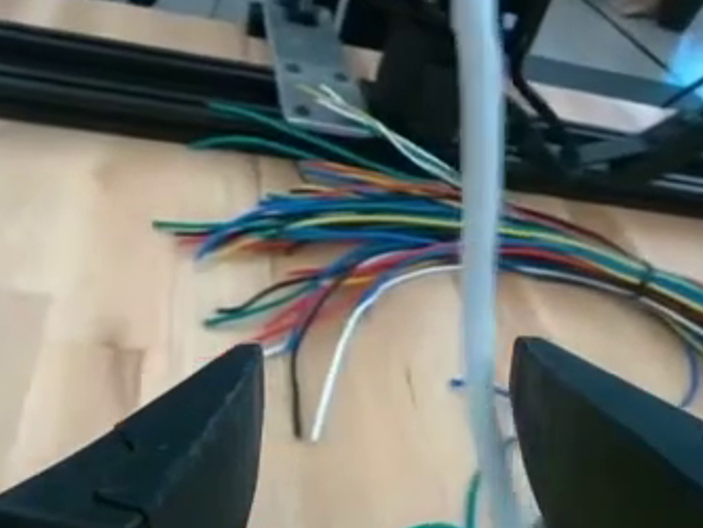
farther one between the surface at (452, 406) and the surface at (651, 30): the surface at (651, 30)
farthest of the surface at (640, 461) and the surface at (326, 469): the surface at (326, 469)
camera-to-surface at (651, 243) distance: 412 mm
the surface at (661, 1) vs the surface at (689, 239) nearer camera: the surface at (689, 239)
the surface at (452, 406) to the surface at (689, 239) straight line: 245 mm
